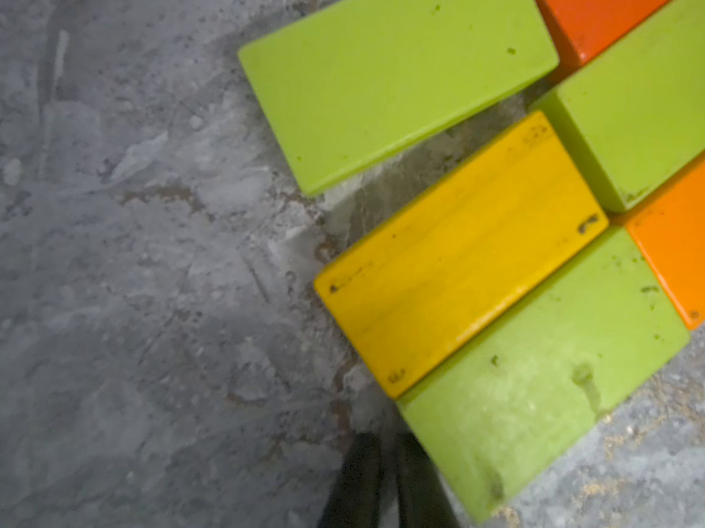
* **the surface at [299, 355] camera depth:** 9.1 centimeters
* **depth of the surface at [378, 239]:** 8.3 centimeters
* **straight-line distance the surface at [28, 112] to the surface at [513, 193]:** 10.0 centimeters
